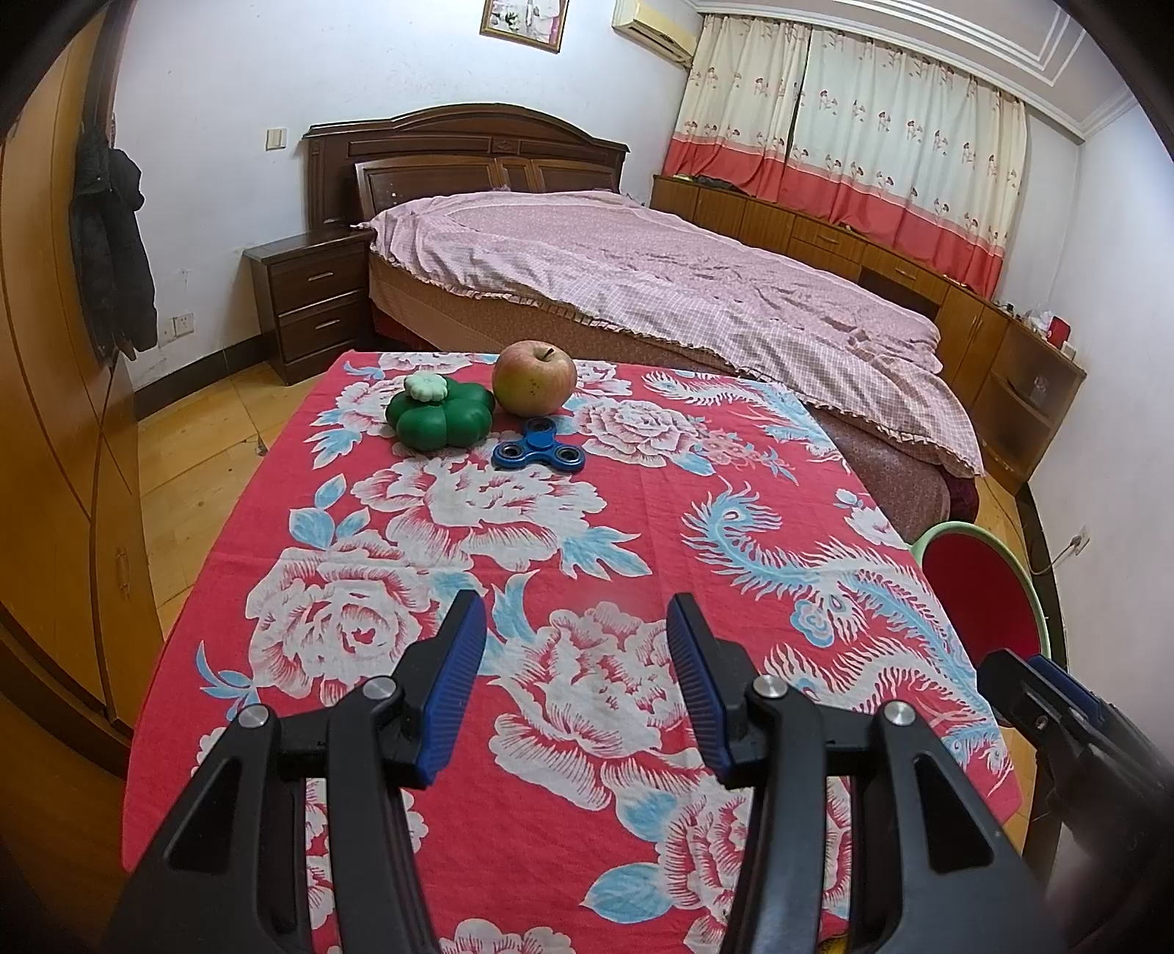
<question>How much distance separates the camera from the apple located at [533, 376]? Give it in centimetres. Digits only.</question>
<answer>36.7</answer>
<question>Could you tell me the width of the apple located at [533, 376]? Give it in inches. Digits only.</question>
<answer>2.9</answer>
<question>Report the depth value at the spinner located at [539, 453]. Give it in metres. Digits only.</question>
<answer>0.357</answer>
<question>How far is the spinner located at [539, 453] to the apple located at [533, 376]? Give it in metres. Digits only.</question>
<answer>0.066</answer>
